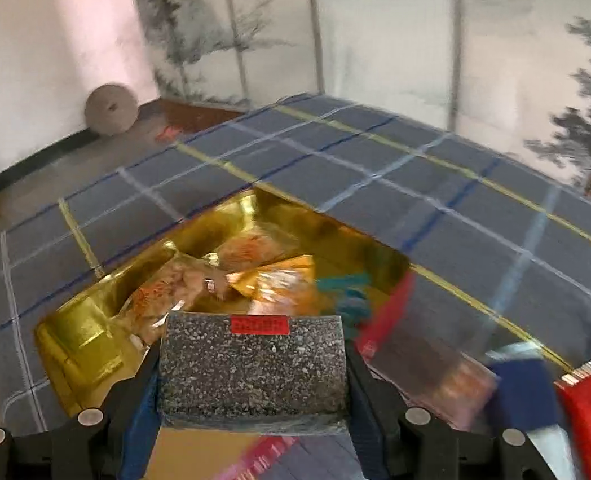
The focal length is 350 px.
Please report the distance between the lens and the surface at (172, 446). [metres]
0.18
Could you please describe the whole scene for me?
A black gripper is holding a speckled grey block with a small red label, above a surface covered in dark checked cloth. Behind the block is a shiny gold box with several wrapped items inside, and more packages lie to the right. Pale panels with tree-like pictures stand in the background.
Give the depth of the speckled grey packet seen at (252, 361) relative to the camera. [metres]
0.10
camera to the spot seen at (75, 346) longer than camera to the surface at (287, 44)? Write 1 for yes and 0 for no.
0
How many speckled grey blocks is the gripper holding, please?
Just one
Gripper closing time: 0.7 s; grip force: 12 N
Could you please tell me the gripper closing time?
0.7 s
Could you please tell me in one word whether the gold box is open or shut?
Open
